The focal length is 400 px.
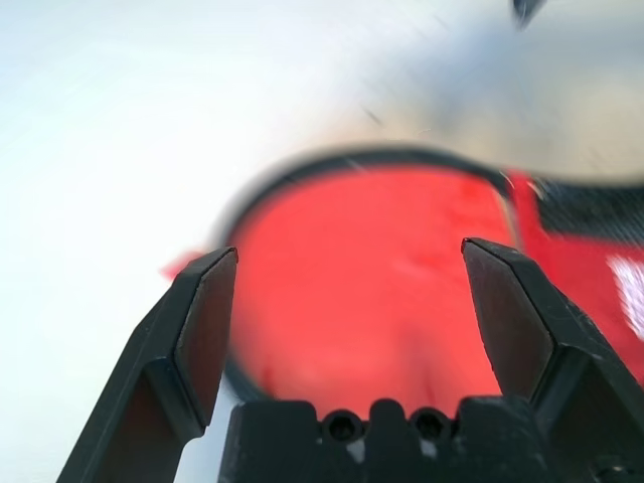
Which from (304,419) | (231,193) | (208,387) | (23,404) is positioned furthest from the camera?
(231,193)

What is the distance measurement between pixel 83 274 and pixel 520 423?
0.804 feet

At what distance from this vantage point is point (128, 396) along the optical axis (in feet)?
0.227

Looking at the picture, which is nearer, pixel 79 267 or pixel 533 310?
pixel 533 310

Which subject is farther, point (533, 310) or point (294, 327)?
point (294, 327)

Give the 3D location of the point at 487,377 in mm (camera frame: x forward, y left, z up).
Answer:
(180, -75, -62)

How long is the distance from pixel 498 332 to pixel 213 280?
7.4 cm

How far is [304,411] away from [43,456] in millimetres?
169

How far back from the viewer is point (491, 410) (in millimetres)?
63

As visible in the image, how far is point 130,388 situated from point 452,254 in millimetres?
190

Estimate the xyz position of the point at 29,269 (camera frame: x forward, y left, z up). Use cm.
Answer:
(23.8, 17.6, -1.6)

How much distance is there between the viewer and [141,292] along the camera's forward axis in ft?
0.740

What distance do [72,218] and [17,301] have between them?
0.066m

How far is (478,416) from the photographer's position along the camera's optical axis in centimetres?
6.2

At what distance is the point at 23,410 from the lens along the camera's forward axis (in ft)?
0.601

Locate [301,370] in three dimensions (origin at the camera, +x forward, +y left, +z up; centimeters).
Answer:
(19.1, 1.0, -6.1)

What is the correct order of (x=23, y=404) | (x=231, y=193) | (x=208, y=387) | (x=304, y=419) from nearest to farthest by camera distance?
(x=304, y=419) → (x=208, y=387) → (x=23, y=404) → (x=231, y=193)

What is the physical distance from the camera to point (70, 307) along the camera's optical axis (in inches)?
8.65

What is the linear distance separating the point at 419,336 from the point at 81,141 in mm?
307

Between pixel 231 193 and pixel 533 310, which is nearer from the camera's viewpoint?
pixel 533 310

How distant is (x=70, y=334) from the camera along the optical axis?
208 millimetres

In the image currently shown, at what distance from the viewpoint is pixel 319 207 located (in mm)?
250

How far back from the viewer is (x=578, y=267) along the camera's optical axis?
207 millimetres
